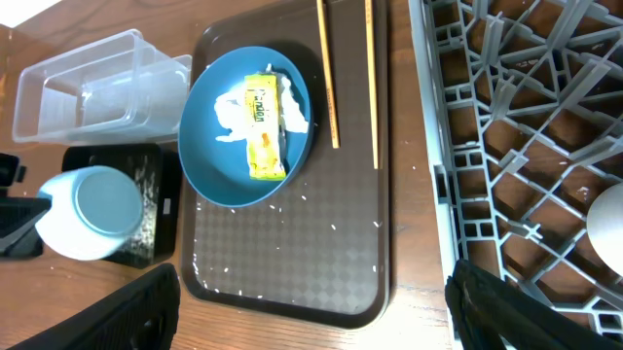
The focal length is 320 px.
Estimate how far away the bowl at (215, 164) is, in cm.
41.5
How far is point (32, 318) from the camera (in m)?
0.63
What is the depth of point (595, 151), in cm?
22.6
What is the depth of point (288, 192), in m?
0.40
